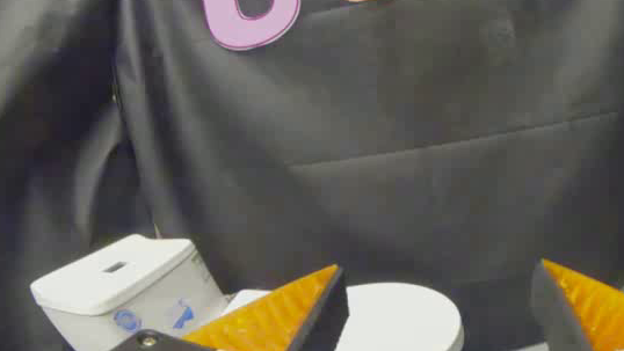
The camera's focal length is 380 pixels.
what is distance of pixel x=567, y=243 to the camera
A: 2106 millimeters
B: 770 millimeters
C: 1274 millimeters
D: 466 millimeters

B

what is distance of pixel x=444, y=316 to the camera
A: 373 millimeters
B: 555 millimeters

B

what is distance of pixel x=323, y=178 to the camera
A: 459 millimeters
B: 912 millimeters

B

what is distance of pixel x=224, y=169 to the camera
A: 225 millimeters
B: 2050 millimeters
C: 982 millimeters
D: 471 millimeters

C

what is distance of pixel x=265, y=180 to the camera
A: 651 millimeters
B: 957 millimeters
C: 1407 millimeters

B

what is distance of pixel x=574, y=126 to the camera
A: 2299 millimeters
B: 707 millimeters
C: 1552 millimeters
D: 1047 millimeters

B

